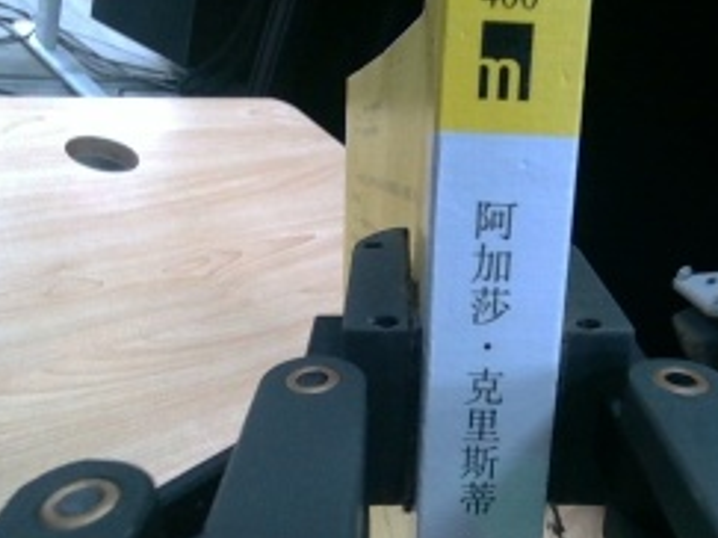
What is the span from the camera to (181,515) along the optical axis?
0.229 feet

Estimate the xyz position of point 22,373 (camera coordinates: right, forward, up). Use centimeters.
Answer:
(-15.5, 30.9, -4.9)

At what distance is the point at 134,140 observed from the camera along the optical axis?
1.709 feet

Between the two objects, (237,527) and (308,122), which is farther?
(308,122)

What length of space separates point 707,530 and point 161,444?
0.934 feet

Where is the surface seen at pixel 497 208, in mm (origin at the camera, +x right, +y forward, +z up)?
(16, 73, 7)

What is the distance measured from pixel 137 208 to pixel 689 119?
1.041m

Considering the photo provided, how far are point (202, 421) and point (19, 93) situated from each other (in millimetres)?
1621

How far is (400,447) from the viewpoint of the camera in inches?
3.30

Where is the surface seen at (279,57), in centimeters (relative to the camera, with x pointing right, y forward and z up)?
(-19.4, 163.5, 52.6)

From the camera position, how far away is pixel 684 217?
3.829ft

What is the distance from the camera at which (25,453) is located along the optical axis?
0.277m

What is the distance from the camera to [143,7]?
6.147 feet

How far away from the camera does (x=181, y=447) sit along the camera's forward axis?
1.003ft

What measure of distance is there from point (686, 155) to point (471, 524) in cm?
124.1

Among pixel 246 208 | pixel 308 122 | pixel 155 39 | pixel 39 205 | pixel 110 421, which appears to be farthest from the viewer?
pixel 155 39

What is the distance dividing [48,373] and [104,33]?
202.4 cm

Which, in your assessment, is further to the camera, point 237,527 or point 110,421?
point 110,421

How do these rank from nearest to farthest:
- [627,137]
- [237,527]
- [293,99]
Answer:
[237,527]
[627,137]
[293,99]

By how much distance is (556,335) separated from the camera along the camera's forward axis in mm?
75

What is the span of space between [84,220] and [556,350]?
1.296 ft

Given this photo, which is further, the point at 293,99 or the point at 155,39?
the point at 155,39

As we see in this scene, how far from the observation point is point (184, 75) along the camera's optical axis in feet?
6.482
